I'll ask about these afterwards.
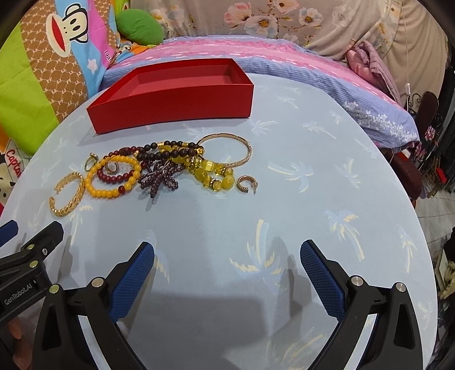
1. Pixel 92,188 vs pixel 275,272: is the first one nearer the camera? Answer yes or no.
no
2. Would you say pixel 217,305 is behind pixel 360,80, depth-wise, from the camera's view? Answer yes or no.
no
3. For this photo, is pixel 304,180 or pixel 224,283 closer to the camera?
pixel 224,283
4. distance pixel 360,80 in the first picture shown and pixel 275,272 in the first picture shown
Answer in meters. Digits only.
1.030
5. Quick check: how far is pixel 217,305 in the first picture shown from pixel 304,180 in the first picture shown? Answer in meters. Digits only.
0.140
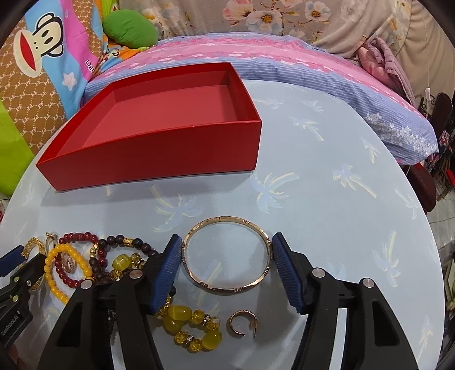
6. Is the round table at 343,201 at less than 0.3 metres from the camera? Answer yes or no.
yes
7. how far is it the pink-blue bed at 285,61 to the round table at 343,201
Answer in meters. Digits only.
0.424
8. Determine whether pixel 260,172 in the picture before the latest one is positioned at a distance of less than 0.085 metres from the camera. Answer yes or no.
no
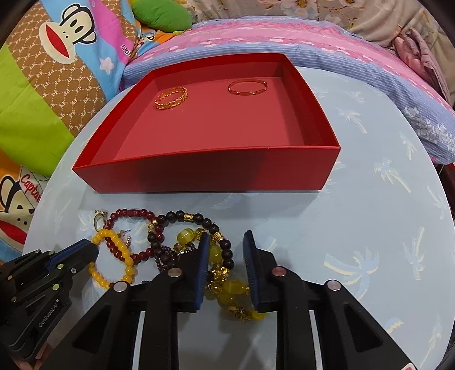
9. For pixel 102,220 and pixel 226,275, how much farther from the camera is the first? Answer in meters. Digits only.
0.048
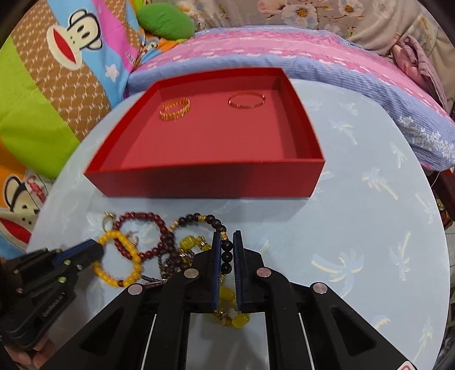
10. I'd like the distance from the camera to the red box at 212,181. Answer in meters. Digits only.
0.151
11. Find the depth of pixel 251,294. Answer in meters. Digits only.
0.067
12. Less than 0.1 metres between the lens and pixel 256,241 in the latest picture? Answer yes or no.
no
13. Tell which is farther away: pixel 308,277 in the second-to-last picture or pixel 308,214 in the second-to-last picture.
pixel 308,214 in the second-to-last picture
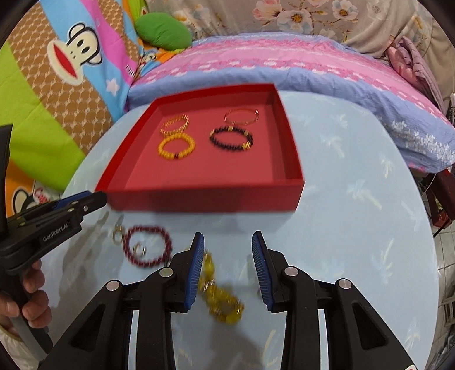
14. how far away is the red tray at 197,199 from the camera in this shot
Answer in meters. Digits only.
0.176
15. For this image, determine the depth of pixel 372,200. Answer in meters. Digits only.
0.174
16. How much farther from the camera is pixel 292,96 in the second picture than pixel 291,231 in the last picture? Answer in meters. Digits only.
0.108
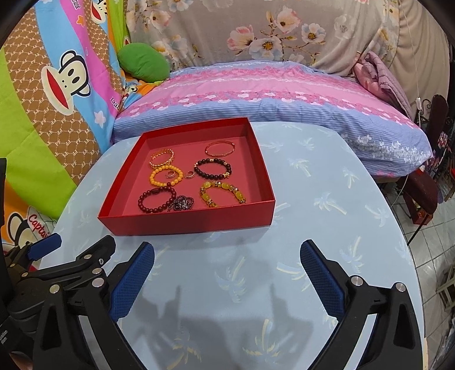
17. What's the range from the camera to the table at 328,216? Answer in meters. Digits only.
0.231
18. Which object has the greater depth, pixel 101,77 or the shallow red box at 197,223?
pixel 101,77
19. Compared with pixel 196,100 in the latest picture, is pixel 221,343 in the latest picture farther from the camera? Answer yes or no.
no
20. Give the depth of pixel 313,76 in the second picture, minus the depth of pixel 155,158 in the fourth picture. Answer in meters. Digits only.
0.118
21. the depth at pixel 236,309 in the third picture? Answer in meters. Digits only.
0.099
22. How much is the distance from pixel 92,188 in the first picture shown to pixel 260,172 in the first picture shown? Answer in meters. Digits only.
0.178
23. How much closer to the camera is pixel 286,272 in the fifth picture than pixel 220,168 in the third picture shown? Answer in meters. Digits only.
0.052
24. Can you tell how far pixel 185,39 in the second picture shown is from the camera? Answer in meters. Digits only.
0.734
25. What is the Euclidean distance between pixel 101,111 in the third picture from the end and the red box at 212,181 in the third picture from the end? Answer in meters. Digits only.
0.426
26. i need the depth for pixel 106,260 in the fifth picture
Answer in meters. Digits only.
0.181
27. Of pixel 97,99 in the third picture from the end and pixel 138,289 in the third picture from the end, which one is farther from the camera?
pixel 97,99 in the third picture from the end
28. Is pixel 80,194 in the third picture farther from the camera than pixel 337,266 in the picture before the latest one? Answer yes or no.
yes
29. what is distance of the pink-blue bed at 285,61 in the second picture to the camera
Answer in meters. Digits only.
0.382
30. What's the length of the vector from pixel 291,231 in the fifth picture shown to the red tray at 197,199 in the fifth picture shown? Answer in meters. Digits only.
0.101
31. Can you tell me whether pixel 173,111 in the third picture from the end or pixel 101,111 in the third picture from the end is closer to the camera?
pixel 173,111 in the third picture from the end
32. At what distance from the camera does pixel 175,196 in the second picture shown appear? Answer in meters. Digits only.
0.147
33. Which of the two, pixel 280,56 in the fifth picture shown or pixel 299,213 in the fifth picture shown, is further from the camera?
pixel 280,56 in the fifth picture shown
